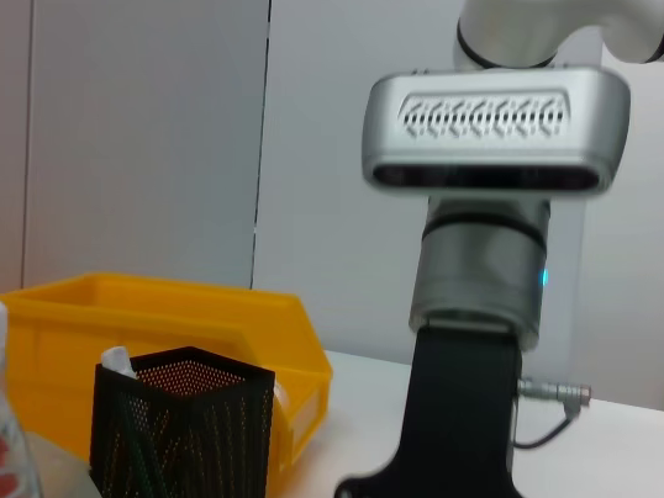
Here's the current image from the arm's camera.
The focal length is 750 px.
Q1. How far is the spot at (641, 237) from where the picture was taken in inches? Answer in JSON.
A1. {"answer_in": 102.6}

Q2. Distance of the spot at (20, 30) from the lens in inches? Answer in JSON.
A2. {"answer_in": 22.6}

Q3. Is it the spot at (335, 271) or the spot at (261, 435) that's farther from the camera? Answer in JSON.
A3. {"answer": "spot at (335, 271)"}

